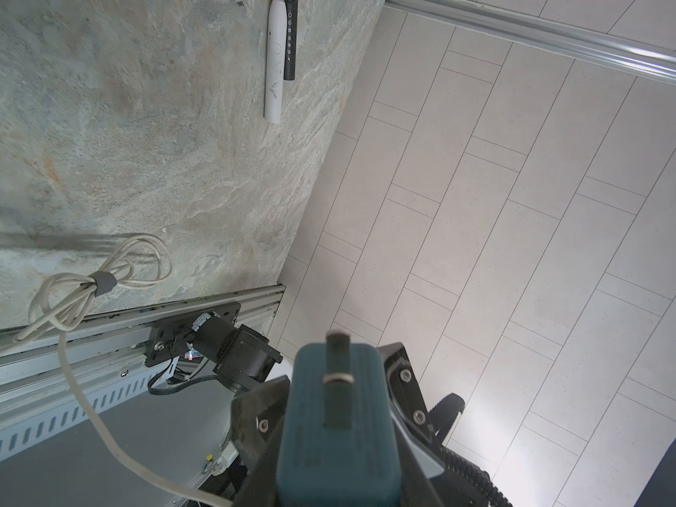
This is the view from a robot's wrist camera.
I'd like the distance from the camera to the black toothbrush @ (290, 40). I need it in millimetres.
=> 396
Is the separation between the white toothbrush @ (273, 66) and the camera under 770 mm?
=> Yes
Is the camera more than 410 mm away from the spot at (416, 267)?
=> Yes
